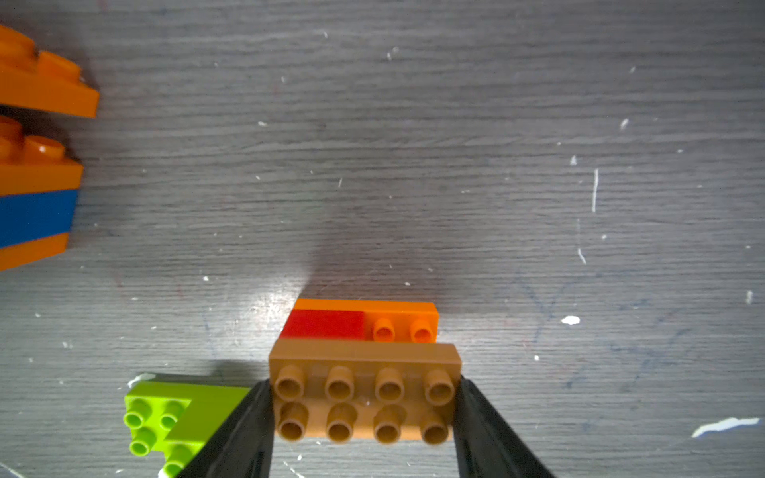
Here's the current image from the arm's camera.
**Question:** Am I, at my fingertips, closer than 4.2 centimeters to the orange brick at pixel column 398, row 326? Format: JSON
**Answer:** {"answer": true}

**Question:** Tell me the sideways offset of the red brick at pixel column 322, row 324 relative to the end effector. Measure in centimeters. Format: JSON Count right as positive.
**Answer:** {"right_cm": -1.9}

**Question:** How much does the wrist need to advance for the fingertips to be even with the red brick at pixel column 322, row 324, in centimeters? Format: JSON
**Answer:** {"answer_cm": 1.4}

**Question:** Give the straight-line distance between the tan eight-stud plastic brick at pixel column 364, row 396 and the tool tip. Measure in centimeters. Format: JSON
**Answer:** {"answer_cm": 1.0}

